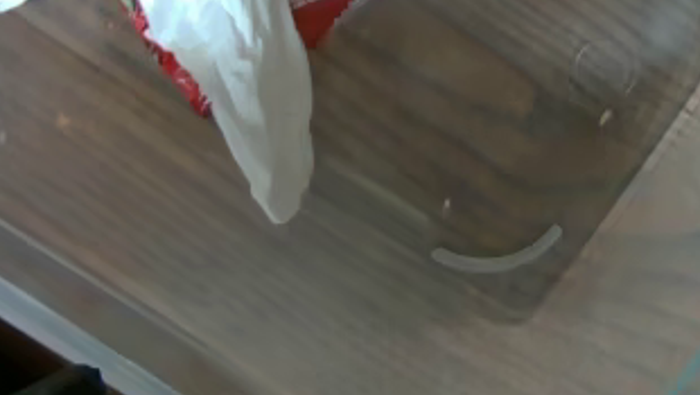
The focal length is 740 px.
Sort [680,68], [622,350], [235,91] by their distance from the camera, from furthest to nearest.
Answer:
[622,350], [680,68], [235,91]

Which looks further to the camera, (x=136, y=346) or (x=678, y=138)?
(x=136, y=346)

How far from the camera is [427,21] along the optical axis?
20.8 cm

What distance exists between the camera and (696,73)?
0.195m

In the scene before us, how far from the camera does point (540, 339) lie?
22.1 cm

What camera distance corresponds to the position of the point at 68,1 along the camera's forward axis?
229 millimetres

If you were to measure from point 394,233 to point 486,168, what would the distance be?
35mm

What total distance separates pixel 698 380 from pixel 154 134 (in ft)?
0.597

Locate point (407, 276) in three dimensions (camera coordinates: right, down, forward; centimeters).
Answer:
(1.8, 2.4, 22.6)

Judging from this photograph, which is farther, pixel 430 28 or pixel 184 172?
pixel 184 172

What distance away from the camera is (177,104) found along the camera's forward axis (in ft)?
0.753

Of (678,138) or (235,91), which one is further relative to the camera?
(678,138)

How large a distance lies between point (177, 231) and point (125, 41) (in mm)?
59

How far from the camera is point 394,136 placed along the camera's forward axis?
0.217 m

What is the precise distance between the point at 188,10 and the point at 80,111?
8.1cm

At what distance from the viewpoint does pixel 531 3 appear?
0.200 meters

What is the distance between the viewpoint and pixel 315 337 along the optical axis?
237 mm

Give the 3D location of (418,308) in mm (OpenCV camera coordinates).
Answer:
(22, 34, 227)

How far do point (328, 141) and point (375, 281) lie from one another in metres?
0.045

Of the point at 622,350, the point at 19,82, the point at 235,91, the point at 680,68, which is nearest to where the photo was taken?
the point at 235,91

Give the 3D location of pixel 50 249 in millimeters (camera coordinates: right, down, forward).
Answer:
(-93, 16, 249)

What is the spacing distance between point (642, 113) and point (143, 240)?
15.7 cm

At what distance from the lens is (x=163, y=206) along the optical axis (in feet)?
0.780
